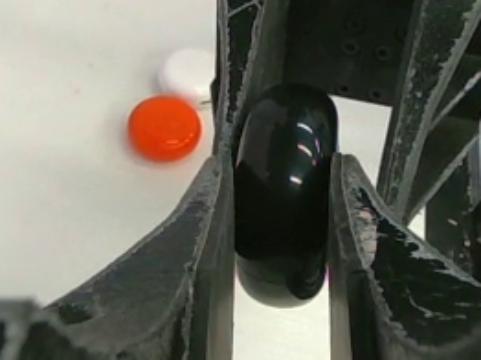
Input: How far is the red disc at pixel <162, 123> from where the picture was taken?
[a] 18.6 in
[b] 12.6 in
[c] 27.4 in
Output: a
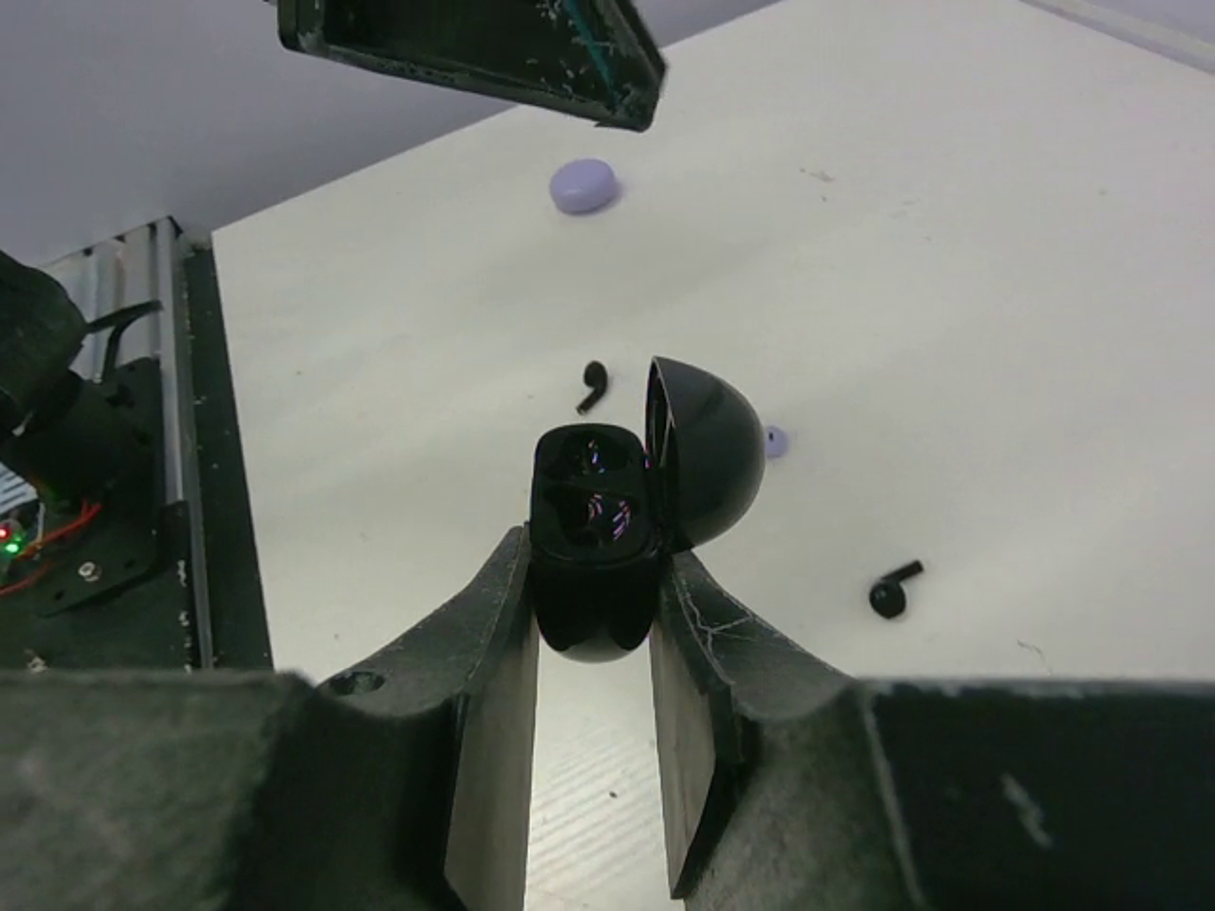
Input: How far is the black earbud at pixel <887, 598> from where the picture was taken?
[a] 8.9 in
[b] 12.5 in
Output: b
